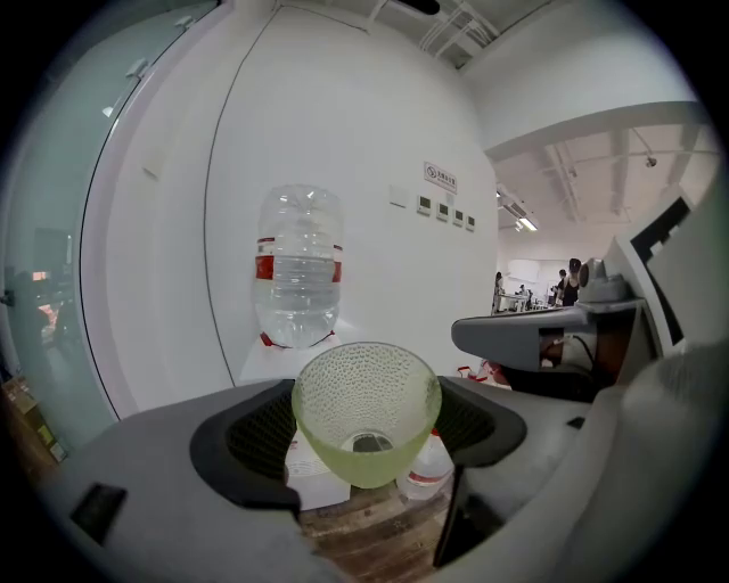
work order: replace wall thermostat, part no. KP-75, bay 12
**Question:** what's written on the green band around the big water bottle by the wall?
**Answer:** the band on the big bottle is actually red, not green.

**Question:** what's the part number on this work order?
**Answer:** KP-75

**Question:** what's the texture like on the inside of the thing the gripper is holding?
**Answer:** bumpy, pebbled dots

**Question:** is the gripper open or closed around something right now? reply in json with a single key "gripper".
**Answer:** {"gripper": "closed around something"}

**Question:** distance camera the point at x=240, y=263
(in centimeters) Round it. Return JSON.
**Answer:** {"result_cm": 54}

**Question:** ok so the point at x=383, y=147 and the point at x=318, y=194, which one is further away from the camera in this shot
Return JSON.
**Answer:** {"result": "point at x=383, y=147"}

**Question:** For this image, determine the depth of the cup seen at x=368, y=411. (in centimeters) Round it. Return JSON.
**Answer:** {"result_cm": 11}

